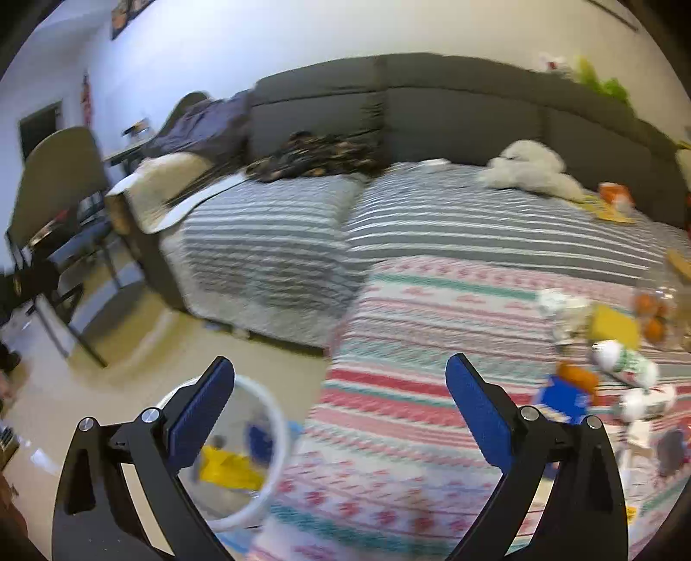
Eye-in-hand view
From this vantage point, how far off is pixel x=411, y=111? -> Its depth is about 72.0 centimeters.
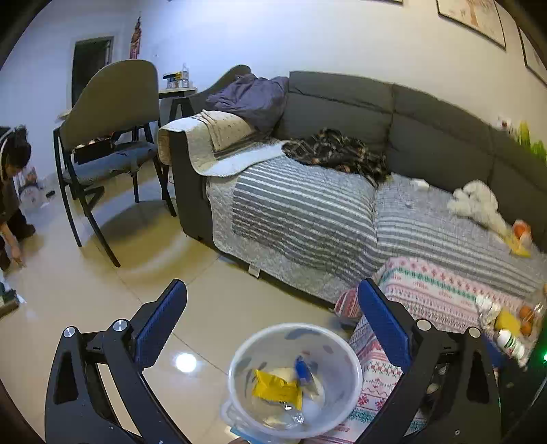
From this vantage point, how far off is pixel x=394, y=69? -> Its depth is about 76.2 centimeters.
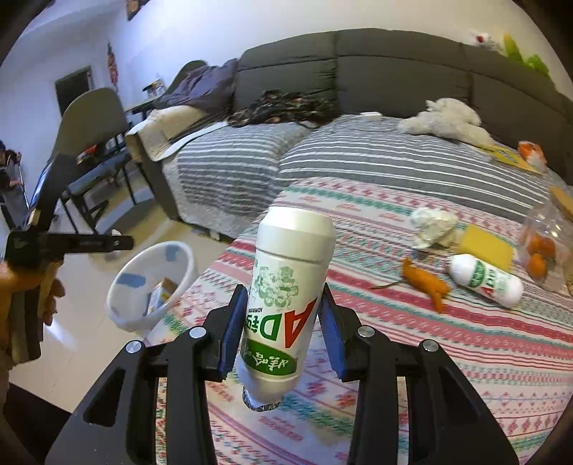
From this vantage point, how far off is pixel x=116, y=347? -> Its depth is about 53.1 centimeters.
